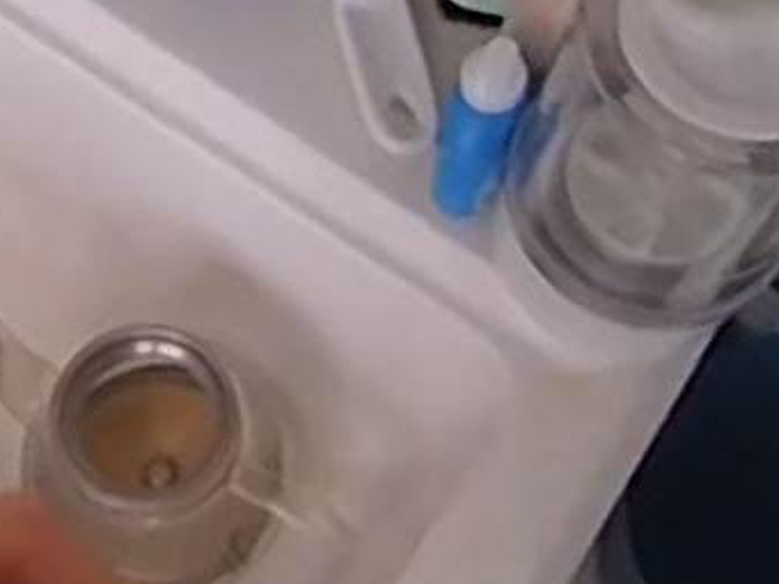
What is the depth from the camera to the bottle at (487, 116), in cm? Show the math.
Edges: (507, 37), (447, 216)
True span across the view ≈ 8.7 cm
Apparent span = √((507 − 447)² + (216 − 37)²) = 189 px
Focal length ≈ 1460 px
Distance = focal length × true span / apparent span = 1460 × 8.7 / 189 = 67.2 cm
